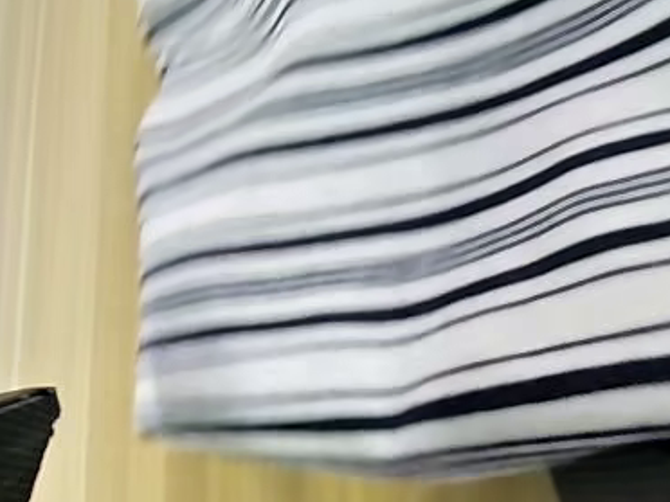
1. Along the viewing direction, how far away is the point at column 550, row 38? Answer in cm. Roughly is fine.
The depth is 10 centimeters.
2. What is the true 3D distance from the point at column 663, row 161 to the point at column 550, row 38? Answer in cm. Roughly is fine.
About 3 centimeters apart.
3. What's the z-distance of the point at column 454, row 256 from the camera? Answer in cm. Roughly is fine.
Its depth is about 10 centimeters.
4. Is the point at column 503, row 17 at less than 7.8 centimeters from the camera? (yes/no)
no
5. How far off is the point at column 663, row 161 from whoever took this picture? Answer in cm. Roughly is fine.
Somewhere near 9 centimeters.
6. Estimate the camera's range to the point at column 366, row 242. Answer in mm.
109 millimeters from the camera.
